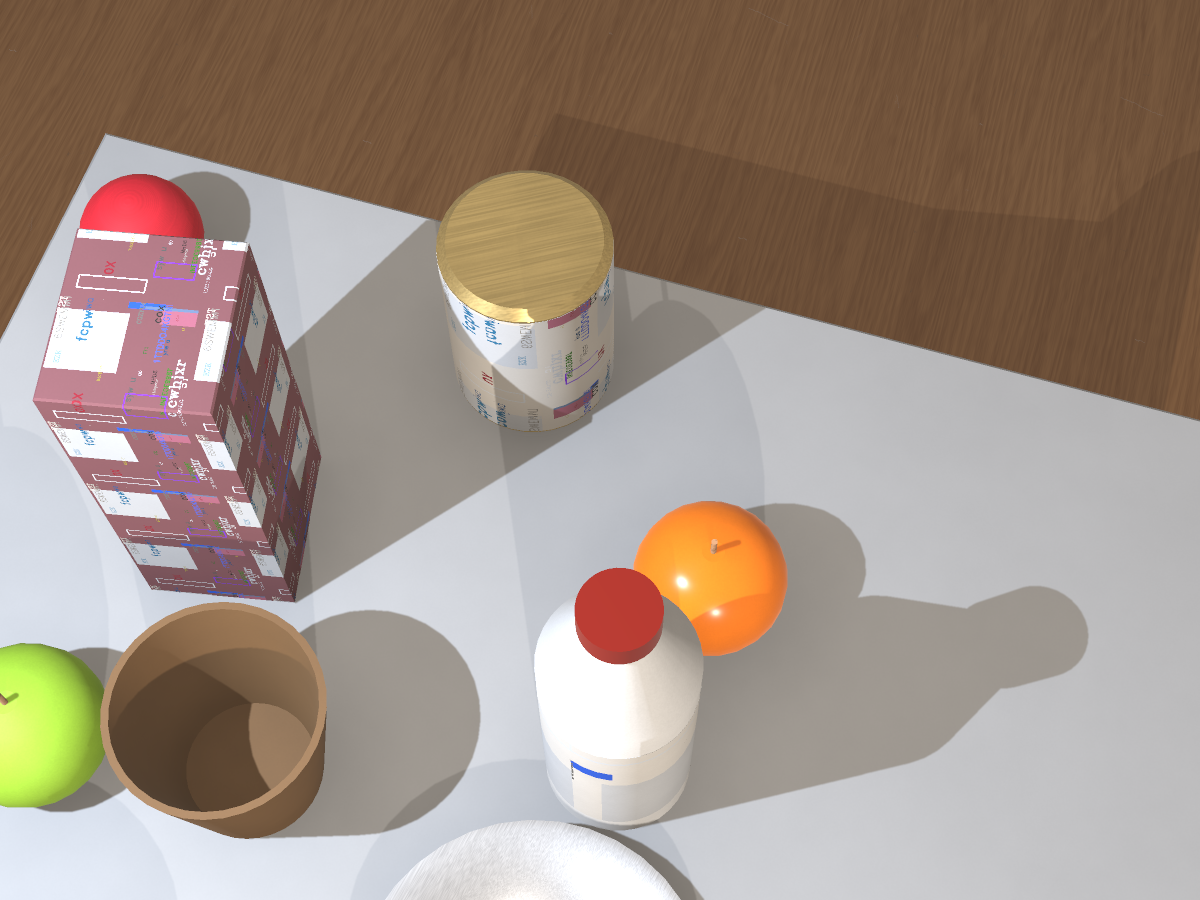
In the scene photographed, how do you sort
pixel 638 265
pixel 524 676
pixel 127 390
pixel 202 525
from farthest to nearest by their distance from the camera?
pixel 638 265, pixel 524 676, pixel 202 525, pixel 127 390

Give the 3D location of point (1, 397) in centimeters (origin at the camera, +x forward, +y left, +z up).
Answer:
(85.3, 27.8, 2.4)

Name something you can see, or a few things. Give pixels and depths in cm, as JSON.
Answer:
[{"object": "cup", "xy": [219, 719], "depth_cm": 78.2}, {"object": "box", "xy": [182, 412], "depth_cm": 64.2}]

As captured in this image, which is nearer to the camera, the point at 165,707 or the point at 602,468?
the point at 165,707

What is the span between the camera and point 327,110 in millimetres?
1709

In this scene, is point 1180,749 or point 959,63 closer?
point 1180,749

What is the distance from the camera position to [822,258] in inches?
64.42

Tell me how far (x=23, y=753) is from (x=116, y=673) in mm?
55

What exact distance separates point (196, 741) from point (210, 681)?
34mm

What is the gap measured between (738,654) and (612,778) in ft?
0.409

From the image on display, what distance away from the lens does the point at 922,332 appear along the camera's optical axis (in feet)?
5.260

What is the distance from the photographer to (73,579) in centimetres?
81.4

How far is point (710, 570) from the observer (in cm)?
75.0

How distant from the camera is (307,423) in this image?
0.802 meters

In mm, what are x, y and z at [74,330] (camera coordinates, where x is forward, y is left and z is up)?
(656, 188, 43)

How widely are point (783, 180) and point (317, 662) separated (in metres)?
1.054

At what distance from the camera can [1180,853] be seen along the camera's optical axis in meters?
0.759

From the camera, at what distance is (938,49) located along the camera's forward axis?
5.689ft
